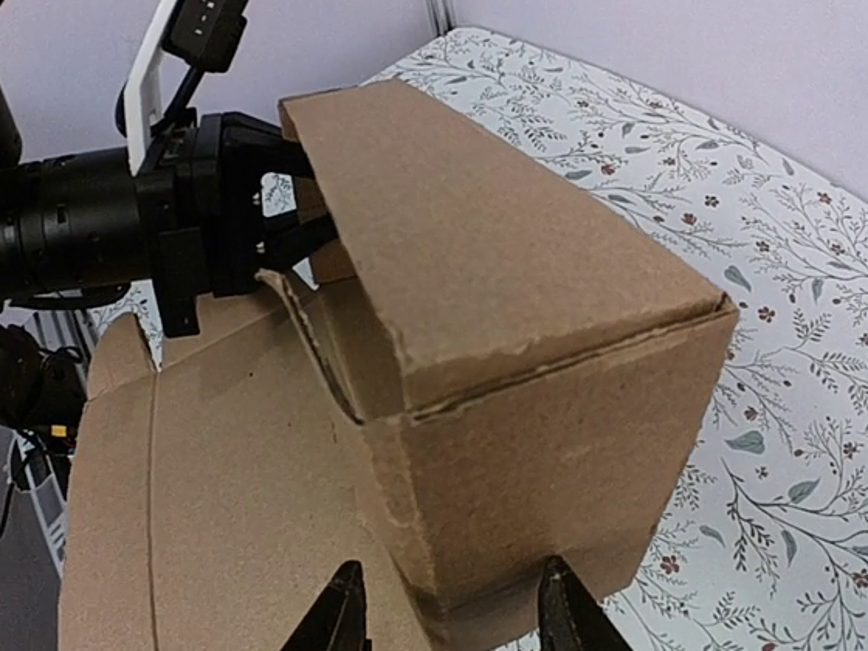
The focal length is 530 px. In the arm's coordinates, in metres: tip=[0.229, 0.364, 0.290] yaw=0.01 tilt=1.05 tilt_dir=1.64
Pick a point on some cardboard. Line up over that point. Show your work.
Cardboard: pixel (213, 498)
Where the gripper would land: (498, 619)
Error right in the image ≈ -0.095 m
Error up in the image ≈ 0.034 m
Image right, in the arm's axes = (cos(yaw), sin(yaw)) = (cos(0.01), sin(0.01)) = (1.000, 0.010)
Image up, in the arm's axes = (-sin(yaw), cos(yaw)) = (-0.010, 1.000)
Move = error right × image right + error up × image up = -0.095 × (1.000, 0.010) + 0.034 × (-0.010, 1.000) = (-0.095, 0.033) m
Goal = tip + move = (0.229, 0.364) + (-0.095, 0.033) = (0.134, 0.397) m
Distance to move = √((-0.095)² + 0.033²) = 0.101 m
Lined up before the move (within 0.02 m)? 0.101 ≥ 0.02, so no
